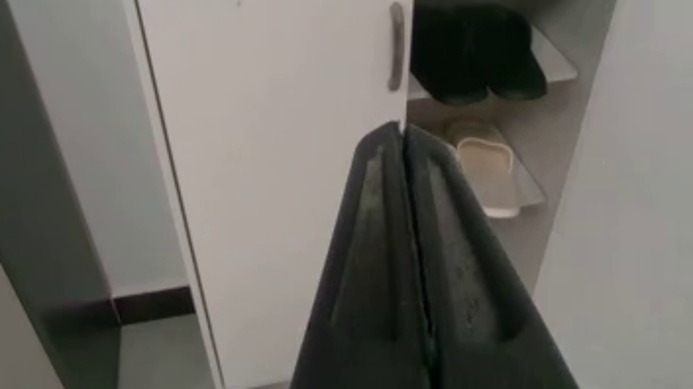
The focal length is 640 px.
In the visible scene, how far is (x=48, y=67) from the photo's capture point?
0.828 meters

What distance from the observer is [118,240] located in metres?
1.043

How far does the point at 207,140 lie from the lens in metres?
0.631

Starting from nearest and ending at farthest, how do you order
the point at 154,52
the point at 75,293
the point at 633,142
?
1. the point at 154,52
2. the point at 633,142
3. the point at 75,293

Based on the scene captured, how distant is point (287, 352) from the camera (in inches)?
34.83

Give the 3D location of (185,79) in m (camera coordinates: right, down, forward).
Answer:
(-0.144, -0.103, 0.582)

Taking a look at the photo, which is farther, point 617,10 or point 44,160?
point 44,160

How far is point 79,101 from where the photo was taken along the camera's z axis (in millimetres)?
868

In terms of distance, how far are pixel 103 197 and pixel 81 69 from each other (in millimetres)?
216

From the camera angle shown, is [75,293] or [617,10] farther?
[75,293]

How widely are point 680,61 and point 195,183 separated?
19.41 inches

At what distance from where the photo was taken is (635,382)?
85.1 cm

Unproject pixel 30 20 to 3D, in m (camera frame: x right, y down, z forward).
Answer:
(-0.382, -0.210, 0.785)

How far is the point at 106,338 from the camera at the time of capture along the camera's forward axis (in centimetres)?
104.8

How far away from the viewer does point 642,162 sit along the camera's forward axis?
0.714 meters

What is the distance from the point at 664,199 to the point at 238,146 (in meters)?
0.459

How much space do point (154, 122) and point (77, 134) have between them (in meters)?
0.354

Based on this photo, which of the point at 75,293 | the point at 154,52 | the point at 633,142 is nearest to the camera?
the point at 154,52

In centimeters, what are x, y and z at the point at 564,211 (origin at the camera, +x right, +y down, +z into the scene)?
(27.3, 2.0, 82.9)

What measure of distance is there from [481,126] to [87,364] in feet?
2.168

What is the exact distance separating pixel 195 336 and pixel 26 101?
51.5 cm

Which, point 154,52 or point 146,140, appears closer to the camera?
point 154,52

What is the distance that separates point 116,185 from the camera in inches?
38.23
